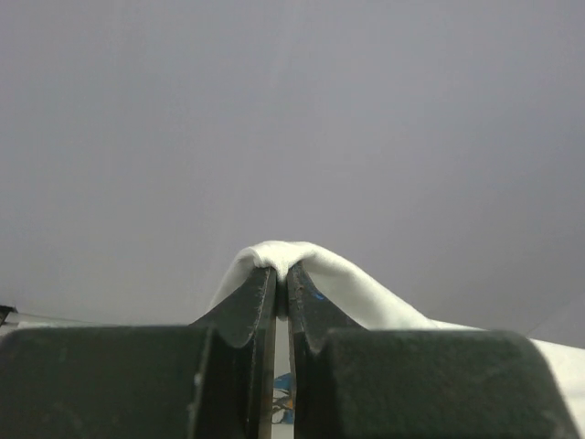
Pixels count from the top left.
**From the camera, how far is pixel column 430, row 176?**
59.1 centimeters

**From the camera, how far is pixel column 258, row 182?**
56.3 centimeters

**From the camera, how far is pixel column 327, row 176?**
57.0 centimeters

